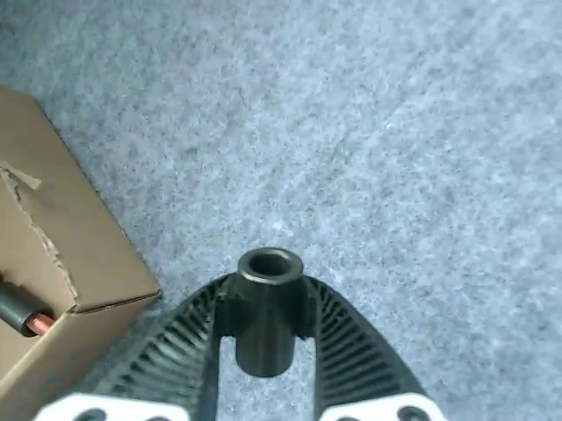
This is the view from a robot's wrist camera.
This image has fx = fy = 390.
How much farther than the held sleeve located at (x=264, y=346) is the spot at pixel (x=40, y=16) from the camera in mm? Number only. Answer: 126
If you stretched a string from the spot at pixel (x=432, y=203) straight to the held sleeve located at (x=264, y=346), how long would it be in mm? Number only. Answer: 85
From the viewpoint of this shot, is the spot at pixel (x=18, y=53) under 200 millimetres away? Answer: No
The spot at pixel (x=40, y=16) to the spot at pixel (x=18, y=53), how far in mm? Number only. Answer: 28
For this photo, is the spot at pixel (x=275, y=196) or the spot at pixel (x=492, y=147) closer to the camera? Answer: spot at pixel (x=492, y=147)
depth from camera for the spot at pixel (x=432, y=203)
(in mm) Number only. Answer: 153
Where along the depth axis is the spot at pixel (x=399, y=167), counting from the camera in mm? Number only. Answer: 159
